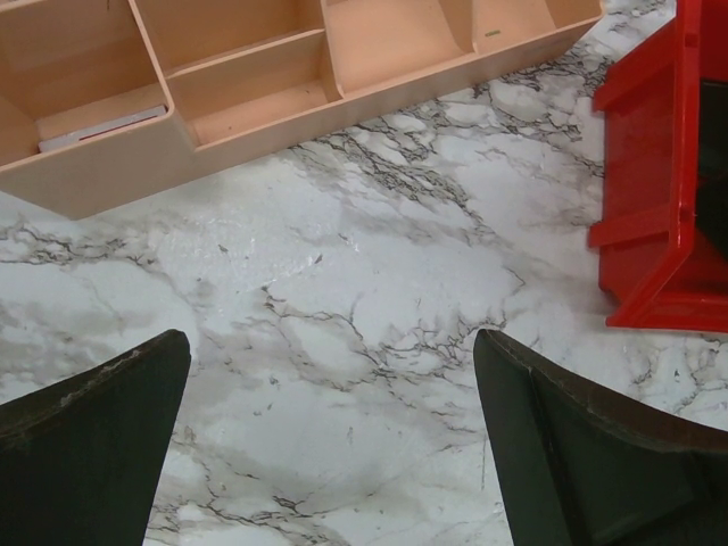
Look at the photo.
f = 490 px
The distance of the surface at (642, 234) from the surface at (672, 24) is about eleven centimetres.
From the lens, the surface at (249, 446) is about twenty-eight centimetres away.
The vector from the surface at (380, 477) to the surface at (249, 446) has a length of eight centimetres.
